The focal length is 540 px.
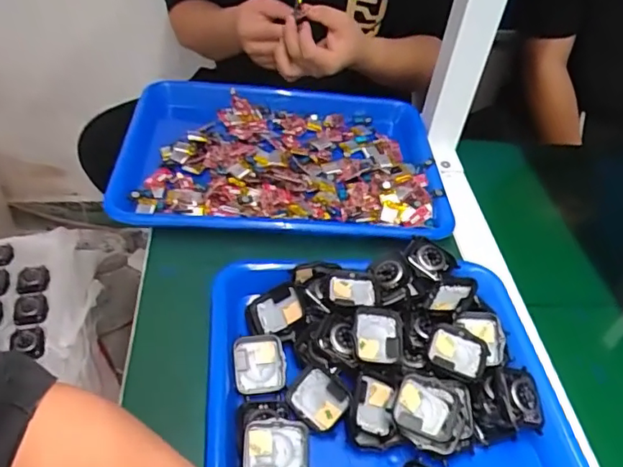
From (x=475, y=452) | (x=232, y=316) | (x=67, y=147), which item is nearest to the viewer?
(x=475, y=452)

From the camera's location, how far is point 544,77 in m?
1.020

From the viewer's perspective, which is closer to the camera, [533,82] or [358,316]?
[358,316]

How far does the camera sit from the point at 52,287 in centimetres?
70.8

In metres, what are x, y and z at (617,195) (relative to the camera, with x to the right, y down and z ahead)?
(0.654, -0.082, 1.159)

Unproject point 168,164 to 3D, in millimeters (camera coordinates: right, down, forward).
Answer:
(-151, -73, 571)

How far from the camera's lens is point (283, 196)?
54.4 centimetres

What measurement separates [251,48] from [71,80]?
788 millimetres

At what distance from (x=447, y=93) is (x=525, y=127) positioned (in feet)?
1.852

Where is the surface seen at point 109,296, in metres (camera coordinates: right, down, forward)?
(-0.476, 0.149, 1.280)

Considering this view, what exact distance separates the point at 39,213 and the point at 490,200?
1128 mm

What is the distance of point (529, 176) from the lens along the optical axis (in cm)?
112.2

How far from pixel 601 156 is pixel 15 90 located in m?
1.353

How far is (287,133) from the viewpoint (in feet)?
2.094

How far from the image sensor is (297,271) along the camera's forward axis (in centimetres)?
45.7

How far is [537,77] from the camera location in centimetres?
102.1

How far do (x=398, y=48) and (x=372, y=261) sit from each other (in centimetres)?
45.6

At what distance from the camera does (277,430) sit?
364mm

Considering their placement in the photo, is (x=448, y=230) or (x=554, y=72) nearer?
(x=448, y=230)

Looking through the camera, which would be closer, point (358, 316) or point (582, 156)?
point (358, 316)

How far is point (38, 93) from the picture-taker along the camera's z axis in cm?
135.3

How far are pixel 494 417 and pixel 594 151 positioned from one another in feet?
2.956

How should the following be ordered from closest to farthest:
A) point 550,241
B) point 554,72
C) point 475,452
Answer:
point 475,452, point 554,72, point 550,241
